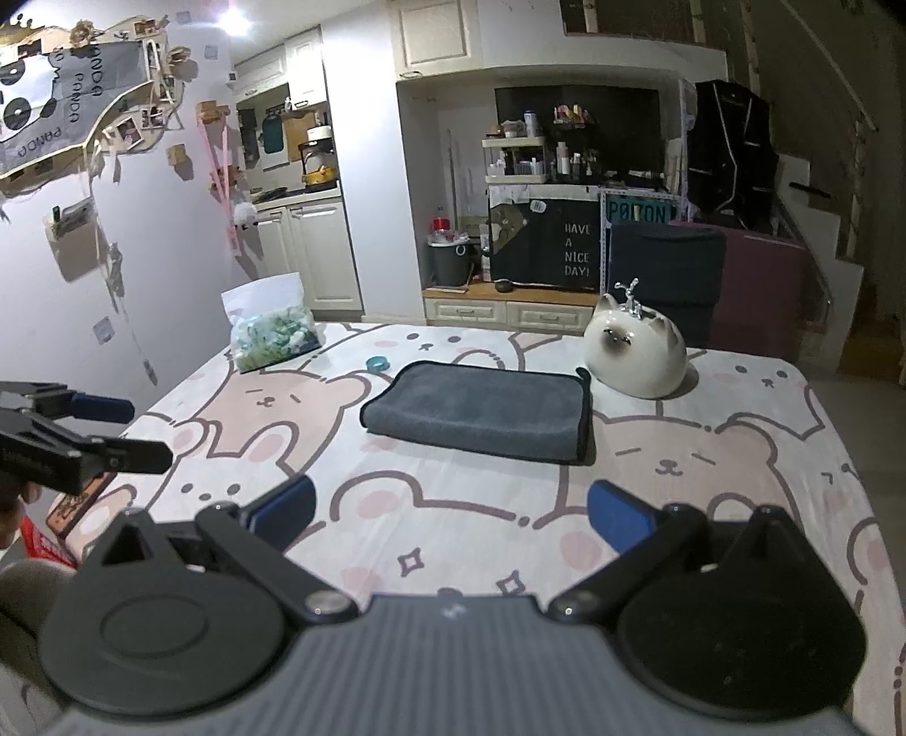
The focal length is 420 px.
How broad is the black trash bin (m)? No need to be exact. 0.22
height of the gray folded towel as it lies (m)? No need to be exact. 0.03
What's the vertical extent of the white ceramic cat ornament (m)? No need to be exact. 0.11
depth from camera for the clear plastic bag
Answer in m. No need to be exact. 0.77
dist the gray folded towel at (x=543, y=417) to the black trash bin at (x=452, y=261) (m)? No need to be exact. 1.99
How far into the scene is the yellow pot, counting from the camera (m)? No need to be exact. 2.30
